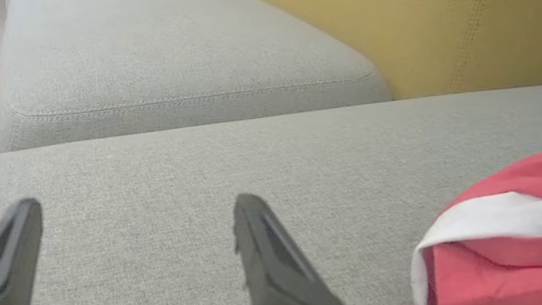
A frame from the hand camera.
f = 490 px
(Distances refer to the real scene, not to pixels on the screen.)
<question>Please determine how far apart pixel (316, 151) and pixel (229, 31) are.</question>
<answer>Looks like 41.3 cm.</answer>
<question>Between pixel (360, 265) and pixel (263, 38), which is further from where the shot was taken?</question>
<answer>The farther one is pixel (263, 38).</answer>
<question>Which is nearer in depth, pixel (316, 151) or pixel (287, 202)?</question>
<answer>I'd say pixel (287, 202).</answer>
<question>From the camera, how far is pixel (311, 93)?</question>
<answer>Its depth is about 69.2 cm.</answer>
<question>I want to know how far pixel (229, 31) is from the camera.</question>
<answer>Maybe 77.0 cm.</answer>
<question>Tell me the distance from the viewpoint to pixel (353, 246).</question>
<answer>Somewhere near 30.6 cm.</answer>
